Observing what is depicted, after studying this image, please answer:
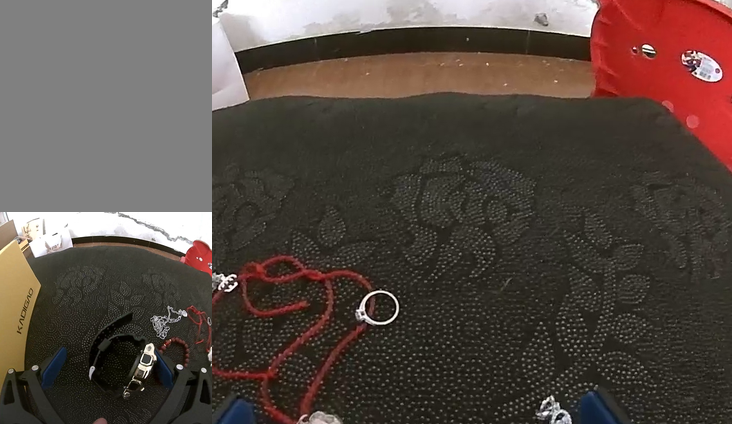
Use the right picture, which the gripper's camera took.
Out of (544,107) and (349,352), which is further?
(544,107)

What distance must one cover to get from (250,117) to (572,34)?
4.537 feet

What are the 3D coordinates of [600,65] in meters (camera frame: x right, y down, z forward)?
(0.213, -0.245, 0.592)

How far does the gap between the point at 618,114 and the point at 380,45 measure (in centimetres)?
125.9

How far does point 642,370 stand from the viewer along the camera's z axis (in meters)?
0.18

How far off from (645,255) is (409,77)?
120.0cm

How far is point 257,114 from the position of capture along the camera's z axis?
1.049 ft

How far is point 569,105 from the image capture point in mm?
346

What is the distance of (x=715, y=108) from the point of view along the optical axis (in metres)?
0.47

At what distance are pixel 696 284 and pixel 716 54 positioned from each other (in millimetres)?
360

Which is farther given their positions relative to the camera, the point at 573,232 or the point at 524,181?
the point at 524,181

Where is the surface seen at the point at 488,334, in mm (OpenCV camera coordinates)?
(9, 59, 186)

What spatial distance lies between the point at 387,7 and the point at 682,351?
1.44 m

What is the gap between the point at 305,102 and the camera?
331 mm

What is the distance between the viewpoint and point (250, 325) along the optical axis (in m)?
0.18

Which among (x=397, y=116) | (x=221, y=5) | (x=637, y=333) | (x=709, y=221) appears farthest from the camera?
(x=221, y=5)

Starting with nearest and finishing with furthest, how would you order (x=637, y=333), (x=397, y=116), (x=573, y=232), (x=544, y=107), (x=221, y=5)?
(x=637, y=333) → (x=573, y=232) → (x=397, y=116) → (x=544, y=107) → (x=221, y=5)

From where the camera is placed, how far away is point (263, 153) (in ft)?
0.91

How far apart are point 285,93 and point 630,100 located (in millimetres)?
1203

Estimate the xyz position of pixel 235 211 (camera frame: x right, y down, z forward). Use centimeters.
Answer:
(-15.9, -0.6, 23.4)

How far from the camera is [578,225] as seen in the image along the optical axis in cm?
24.2

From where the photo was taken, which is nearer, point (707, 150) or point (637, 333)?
point (637, 333)

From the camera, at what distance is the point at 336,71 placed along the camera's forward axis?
52.08 inches
